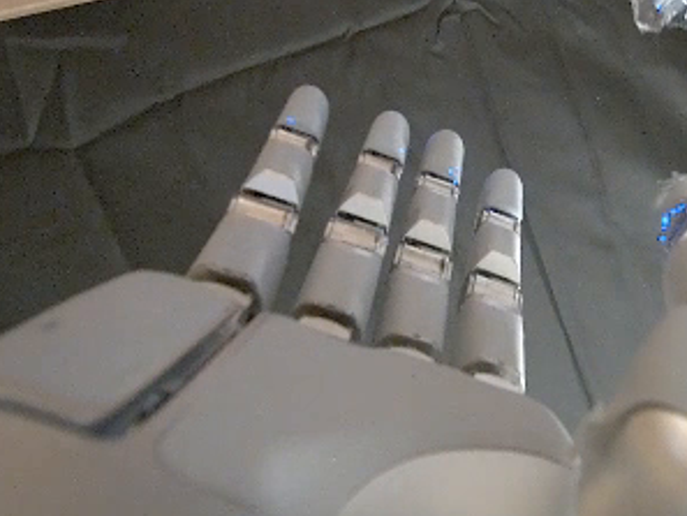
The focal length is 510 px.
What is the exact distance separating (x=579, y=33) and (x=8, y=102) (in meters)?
0.56

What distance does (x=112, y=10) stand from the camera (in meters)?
0.51

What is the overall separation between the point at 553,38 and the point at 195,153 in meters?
0.40

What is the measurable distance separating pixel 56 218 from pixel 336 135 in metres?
0.26

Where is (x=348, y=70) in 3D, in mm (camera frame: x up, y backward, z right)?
(176, -526, 9)

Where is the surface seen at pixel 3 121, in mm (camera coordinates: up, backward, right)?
(111, -518, -282)

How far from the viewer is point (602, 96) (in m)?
0.54

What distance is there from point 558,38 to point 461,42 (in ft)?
0.39

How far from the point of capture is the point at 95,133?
521mm

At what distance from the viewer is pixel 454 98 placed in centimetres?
53.3

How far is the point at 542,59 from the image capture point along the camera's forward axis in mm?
537

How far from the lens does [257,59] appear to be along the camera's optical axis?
52.2cm

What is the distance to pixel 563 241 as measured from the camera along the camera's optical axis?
54.9cm

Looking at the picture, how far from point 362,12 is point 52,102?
0.29m

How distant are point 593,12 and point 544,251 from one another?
10.44 inches

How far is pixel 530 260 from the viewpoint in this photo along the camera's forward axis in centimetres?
54.8

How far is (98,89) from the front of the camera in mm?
518

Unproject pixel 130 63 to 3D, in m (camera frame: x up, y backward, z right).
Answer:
(0.165, -0.517, -0.185)
